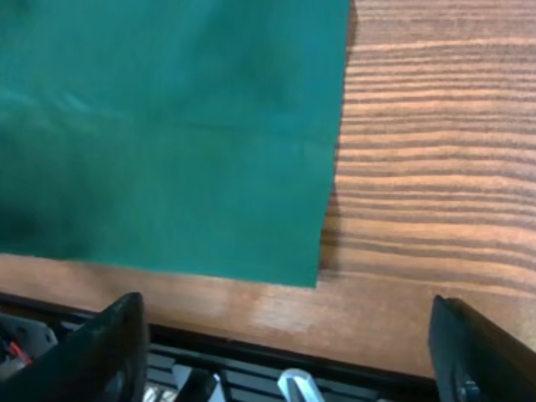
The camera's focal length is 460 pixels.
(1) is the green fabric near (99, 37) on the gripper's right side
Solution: no
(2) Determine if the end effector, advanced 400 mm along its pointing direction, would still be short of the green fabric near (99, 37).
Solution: no
